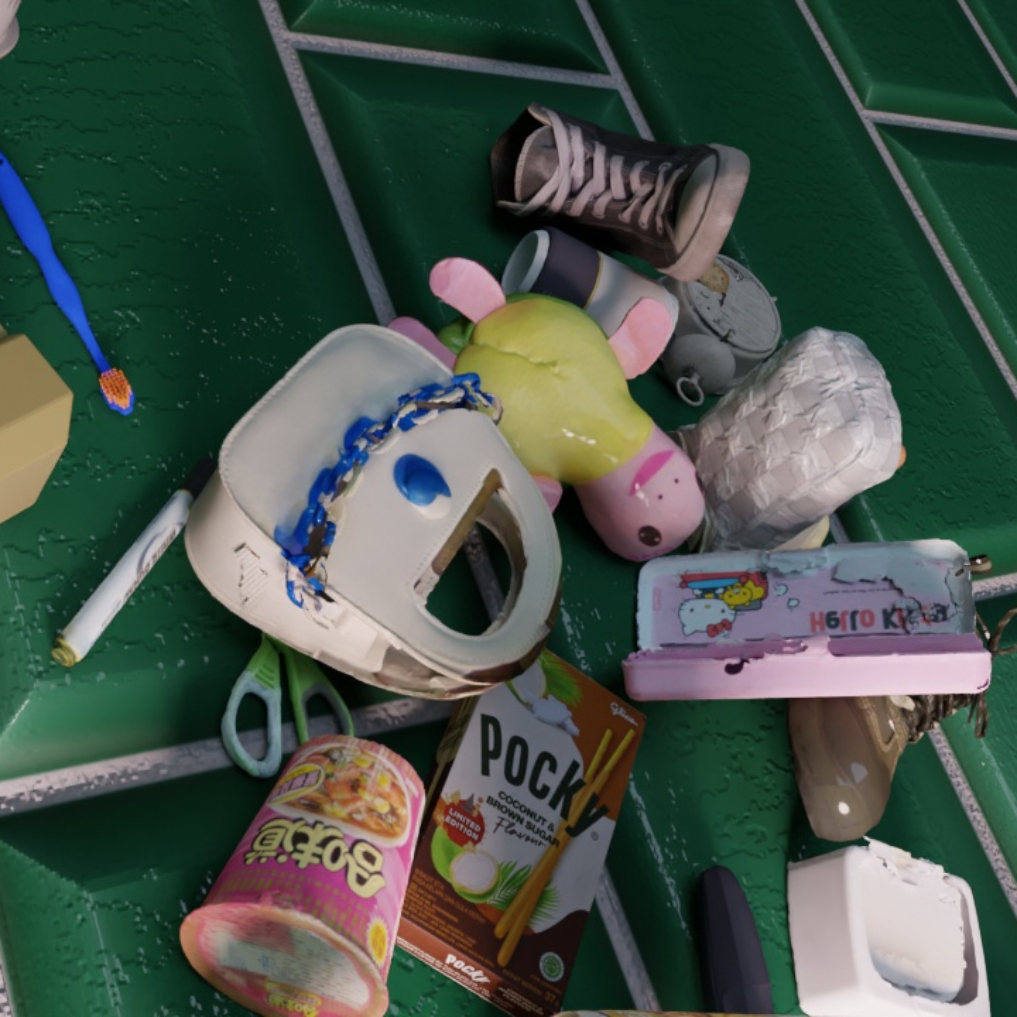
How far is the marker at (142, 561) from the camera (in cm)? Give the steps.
Opposite edges: (213, 467), (57, 663)
True size across the line of sight ~ 13.1 cm
Size in the image = sqrt((213 - 57)**2 + (663 - 467)**2) = 251 px
Focal length ~ 1300 px
Depth = focal length * true size / size in the image = 1300 * 13.1 / 251 = 67.8 cm
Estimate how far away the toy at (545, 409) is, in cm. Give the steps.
Opposite edges: (437, 263), (688, 540)
True size across the line of sight ~ 23.6 cm
Size in the image = sqrt((688 - 437)**2 + (540 - 263)**2) = 374 px
Depth = focal length * true size / size in the image = 1300 * 23.6 / 374 = 82.0 cm
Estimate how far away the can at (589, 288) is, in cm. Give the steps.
Opposite edges: (510, 255), (677, 319)
True size across the line of sight ~ 12.6 cm
Size in the image = sqrt((677 - 510)**2 + (319 - 255)**2) = 179 px
Depth = focal length * true size / size in the image = 1300 * 12.6 / 179 = 91.5 cm
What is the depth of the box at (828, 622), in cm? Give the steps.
Opposite edges: (621, 663), (989, 652)
True size across the line of sight ~ 22.0 cm
Size in the image = sqrt((989 - 621)**2 + (663 - 652)**2) = 368 px
Depth = focal length * true size / size in the image = 1300 * 22.0 / 368 = 77.7 cm
